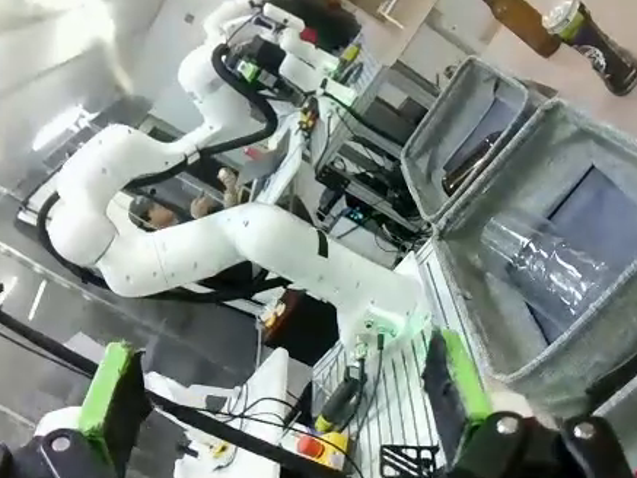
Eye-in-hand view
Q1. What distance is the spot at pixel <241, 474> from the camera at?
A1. 1.10 m

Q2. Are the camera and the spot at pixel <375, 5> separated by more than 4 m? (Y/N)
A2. N

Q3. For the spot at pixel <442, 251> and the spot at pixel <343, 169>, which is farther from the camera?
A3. the spot at pixel <343, 169>

